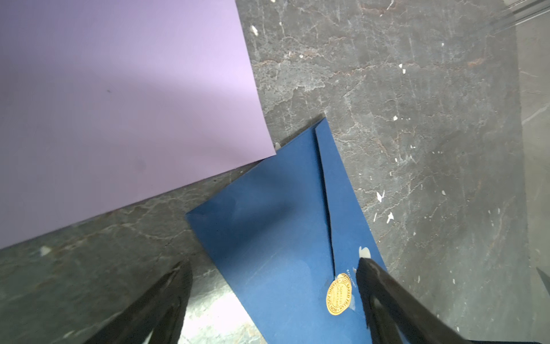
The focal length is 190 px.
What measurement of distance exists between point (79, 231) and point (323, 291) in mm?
143

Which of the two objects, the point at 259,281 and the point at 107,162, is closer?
the point at 107,162

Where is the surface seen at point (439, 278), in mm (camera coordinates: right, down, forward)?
(189, 122, 220)

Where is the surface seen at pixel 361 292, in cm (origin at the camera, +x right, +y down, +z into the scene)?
(4.4, 6.1, 9.8)

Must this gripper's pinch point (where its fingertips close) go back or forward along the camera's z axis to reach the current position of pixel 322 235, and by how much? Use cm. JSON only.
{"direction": "forward", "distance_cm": 4.4}

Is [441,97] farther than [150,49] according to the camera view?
Yes

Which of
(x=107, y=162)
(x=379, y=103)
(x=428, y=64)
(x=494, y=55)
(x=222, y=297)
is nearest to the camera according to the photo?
(x=107, y=162)

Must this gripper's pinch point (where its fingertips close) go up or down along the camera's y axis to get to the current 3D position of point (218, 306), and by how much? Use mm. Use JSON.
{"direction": "down", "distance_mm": 21}

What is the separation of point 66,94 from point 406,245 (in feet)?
0.858

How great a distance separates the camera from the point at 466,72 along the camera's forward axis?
28.0cm

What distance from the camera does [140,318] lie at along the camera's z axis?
0.223 feet

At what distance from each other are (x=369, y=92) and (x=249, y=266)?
0.536 ft

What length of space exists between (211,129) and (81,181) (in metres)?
0.057

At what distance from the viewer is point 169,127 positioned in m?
0.095

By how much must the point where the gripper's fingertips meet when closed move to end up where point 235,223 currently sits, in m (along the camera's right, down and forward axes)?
(-0.022, -0.019, 0.014)

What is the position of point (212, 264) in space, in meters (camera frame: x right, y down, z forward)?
(-0.033, 0.050, 0.103)

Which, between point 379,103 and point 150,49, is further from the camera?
point 379,103

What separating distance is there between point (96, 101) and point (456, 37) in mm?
402

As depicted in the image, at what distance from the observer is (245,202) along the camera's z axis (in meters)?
0.112

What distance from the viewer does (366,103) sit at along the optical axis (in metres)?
0.169

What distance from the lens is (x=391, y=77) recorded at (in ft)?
0.618

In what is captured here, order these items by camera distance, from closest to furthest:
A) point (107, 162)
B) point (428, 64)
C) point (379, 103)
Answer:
point (107, 162) < point (379, 103) < point (428, 64)

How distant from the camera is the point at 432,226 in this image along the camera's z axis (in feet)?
0.711

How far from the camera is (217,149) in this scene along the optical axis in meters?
0.106

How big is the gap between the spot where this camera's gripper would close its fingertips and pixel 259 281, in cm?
2.6

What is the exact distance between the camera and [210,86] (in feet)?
0.344

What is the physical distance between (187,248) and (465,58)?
0.413 meters
